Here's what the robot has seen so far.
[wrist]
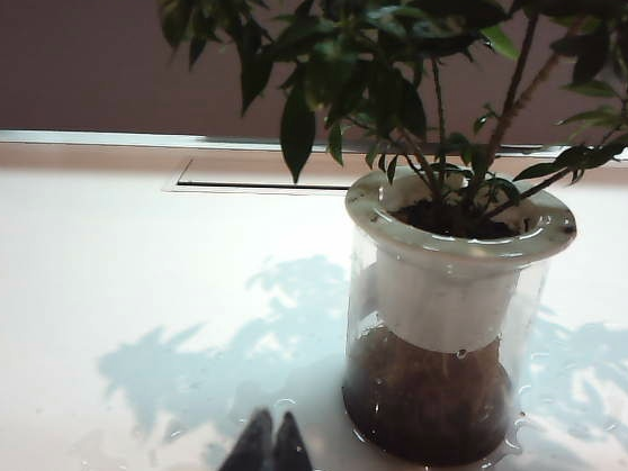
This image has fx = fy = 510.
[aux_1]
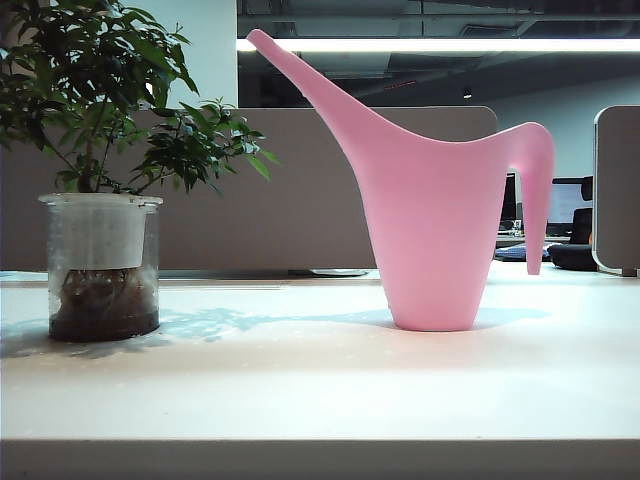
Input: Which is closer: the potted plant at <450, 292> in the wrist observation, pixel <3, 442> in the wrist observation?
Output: The potted plant at <450, 292> in the wrist observation.
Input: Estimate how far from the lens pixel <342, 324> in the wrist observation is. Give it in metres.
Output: 0.390 m.
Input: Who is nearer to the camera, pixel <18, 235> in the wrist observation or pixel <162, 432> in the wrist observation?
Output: Pixel <162, 432> in the wrist observation.
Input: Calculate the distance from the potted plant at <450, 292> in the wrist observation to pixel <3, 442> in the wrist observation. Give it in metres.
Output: 0.258 m.
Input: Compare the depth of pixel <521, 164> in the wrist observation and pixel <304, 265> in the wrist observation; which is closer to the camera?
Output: Pixel <304, 265> in the wrist observation.
